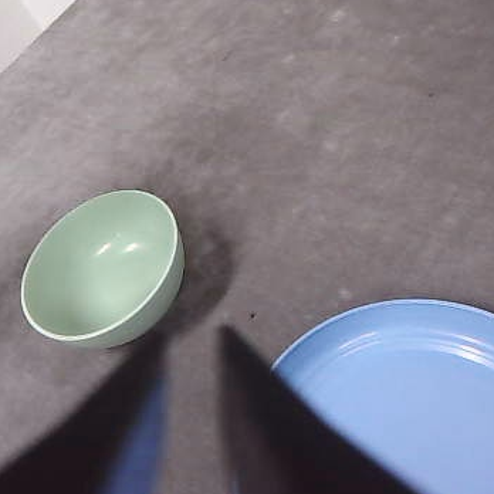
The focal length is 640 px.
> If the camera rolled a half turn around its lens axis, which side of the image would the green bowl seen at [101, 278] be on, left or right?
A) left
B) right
B)
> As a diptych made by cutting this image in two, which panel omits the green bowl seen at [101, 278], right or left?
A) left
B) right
B)
